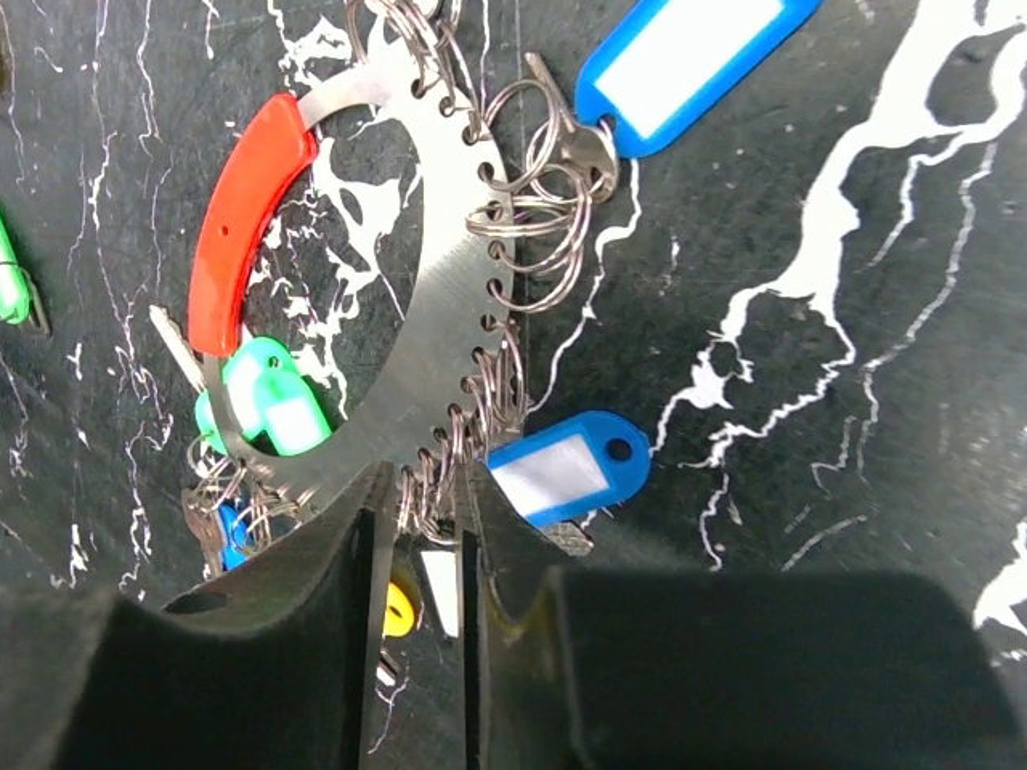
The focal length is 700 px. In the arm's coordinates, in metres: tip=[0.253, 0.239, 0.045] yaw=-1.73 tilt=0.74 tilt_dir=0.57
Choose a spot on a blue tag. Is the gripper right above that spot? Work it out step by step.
Blue tag: at (567, 472)
Where the gripper would land: (481, 431)
Error right in the picture ≈ 0.023 m
Error up in the picture ≈ -0.004 m
Picture right, in the arm's axes = (cos(yaw), sin(yaw)) = (cos(-1.73), sin(-1.73)) = (-0.159, -0.987)
Picture up, in the arm's axes = (-sin(yaw), cos(yaw)) = (0.987, -0.159)
Move = error right * picture right + error up * picture up = 0.023 * (-0.159, -0.987) + (-0.004) * (0.987, -0.159) = (-0.008, -0.022) m
Target = tip + move = (0.253, 0.239) + (-0.008, -0.022) = (0.245, 0.217) m
Length of the move = sqrt((-0.008)^2 + (-0.022)^2) = 0.023 m
Lined up (within 0.02 m)? 0.023 >= 0.02, so no
